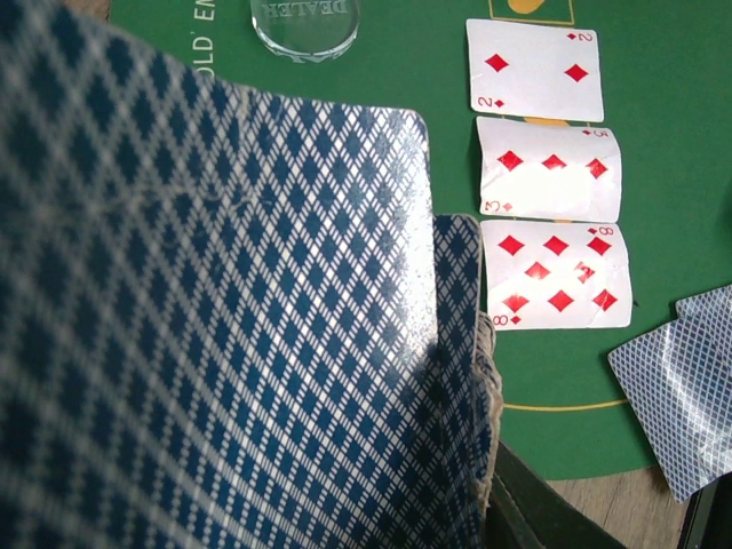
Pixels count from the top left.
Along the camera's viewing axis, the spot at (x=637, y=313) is 0.25 m out.
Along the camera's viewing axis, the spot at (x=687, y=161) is 0.27 m out.
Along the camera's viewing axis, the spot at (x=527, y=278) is 0.24 m out.
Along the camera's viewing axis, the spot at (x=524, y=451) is 0.23 m out.
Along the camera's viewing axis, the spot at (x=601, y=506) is 0.23 m out.
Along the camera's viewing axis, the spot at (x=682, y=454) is 0.24 m out.
